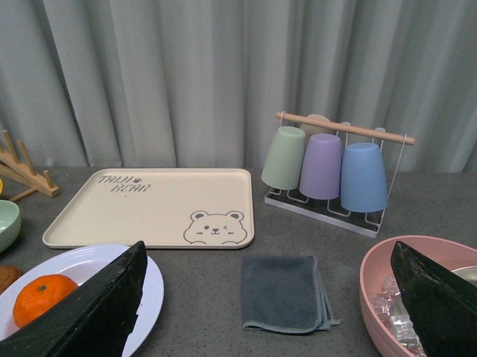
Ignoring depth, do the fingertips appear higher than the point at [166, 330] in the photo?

Yes.

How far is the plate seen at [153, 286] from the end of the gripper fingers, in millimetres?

About 358 millimetres.

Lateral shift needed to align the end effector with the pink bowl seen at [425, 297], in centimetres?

4.5 centimetres to the right.

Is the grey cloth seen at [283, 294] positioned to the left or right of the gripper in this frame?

Right.

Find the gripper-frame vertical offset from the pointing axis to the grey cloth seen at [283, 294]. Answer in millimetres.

287 millimetres down.

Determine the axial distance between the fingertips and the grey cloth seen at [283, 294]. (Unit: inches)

About 8.5 inches.

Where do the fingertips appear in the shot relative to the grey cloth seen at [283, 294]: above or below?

Above.

